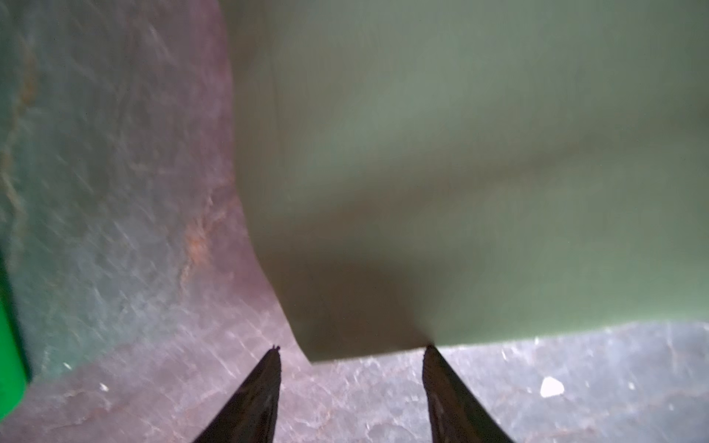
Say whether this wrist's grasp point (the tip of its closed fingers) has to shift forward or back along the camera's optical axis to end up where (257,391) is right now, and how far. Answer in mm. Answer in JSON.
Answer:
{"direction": "back", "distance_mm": 22}

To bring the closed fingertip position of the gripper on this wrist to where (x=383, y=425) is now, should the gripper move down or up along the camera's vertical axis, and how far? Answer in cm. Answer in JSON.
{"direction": "down", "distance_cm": 5.2}

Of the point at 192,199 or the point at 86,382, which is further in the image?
the point at 86,382

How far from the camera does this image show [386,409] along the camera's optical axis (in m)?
0.13

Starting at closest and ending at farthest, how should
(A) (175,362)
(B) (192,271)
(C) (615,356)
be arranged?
(C) (615,356) → (B) (192,271) → (A) (175,362)

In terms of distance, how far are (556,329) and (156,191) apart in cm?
18.1

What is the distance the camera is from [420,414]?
12.4 centimetres

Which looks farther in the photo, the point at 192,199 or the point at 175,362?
the point at 175,362

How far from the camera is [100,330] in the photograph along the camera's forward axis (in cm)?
15.5

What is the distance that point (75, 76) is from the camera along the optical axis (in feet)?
0.35

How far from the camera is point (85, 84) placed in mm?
108

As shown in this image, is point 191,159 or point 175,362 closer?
point 191,159

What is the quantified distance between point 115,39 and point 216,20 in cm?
4.7

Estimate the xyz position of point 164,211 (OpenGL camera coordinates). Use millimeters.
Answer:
(-89, 4, -119)

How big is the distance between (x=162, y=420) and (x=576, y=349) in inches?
9.62

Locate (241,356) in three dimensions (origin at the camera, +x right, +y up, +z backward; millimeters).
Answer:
(-61, -71, -137)

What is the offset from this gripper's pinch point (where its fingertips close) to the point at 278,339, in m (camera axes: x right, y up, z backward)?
(-0.038, -0.007, -0.033)

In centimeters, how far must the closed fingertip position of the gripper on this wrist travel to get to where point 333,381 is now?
4.5

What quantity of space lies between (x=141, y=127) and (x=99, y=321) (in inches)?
4.85

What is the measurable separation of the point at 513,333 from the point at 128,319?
20.3cm

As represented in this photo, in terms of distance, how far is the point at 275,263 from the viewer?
0.12 m

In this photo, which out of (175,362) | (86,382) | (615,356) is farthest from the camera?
(86,382)

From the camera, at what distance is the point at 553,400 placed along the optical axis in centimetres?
10.8

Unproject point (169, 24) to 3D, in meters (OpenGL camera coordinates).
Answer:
(-0.069, 0.069, -0.094)

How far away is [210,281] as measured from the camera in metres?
0.13

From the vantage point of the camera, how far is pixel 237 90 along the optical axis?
0.314ft

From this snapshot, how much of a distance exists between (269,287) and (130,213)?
0.256 feet
